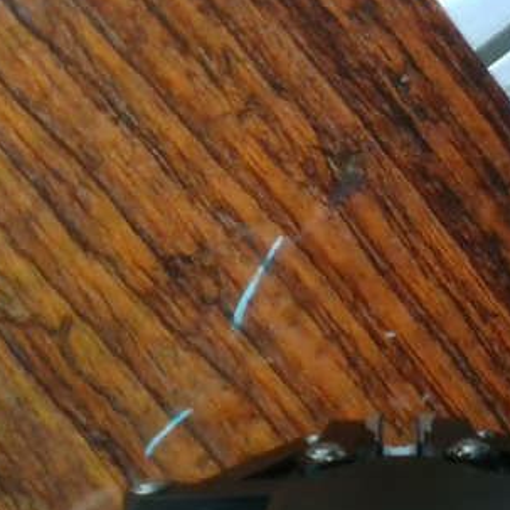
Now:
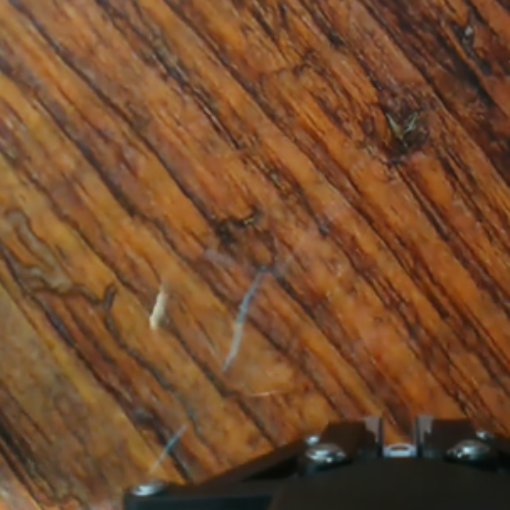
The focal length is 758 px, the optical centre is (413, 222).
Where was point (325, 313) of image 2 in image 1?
[269, 344]
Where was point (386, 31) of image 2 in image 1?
[325, 78]
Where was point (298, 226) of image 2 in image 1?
[243, 262]
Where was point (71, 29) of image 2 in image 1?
[26, 75]
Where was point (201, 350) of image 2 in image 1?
[151, 378]
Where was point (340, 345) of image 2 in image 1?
[284, 374]
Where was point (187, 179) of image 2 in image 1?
[137, 217]
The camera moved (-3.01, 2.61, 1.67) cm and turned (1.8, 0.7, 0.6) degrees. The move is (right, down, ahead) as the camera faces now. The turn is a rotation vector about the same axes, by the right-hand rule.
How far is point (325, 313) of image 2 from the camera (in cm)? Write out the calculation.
In image 1: (269, 344)
Lens distortion: small
Corrected for the turn = (269, 344) rotated by (-1.8, -0.7, -0.6) degrees = (260, 370)
Disparity in x = 260 - 325 = -65 px
Pixels from centre = 260 - 413 = -153 px
Depth = (focal length * move right - pixels from centre * move ahead) / disparity = (758 * (-3.01) - (-153) * 1.67) / (-65) = (-2281.58 - (-255.51)) / (-65) = -2026.07 / (-65) = 31.2 cm
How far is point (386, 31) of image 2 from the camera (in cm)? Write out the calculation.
In image 1: (325, 78)
Lens distortion: small
Corrected for the turn = (325, 78) rotated by (-1.8, -0.7, -0.6) degrees = (315, 103)
Disparity in y = 103 - 31 = 72 px
Pixels from centre = 103 - 222 = -119 px
Depth = (focal length * move down - pixels from centre * move ahead) / disparity = (758 * 2.61 - (-119) * 1.67) / 72 = (1978.38 - (-198.73)) / 72 = 2177.11 / 72 = 30.2 cm
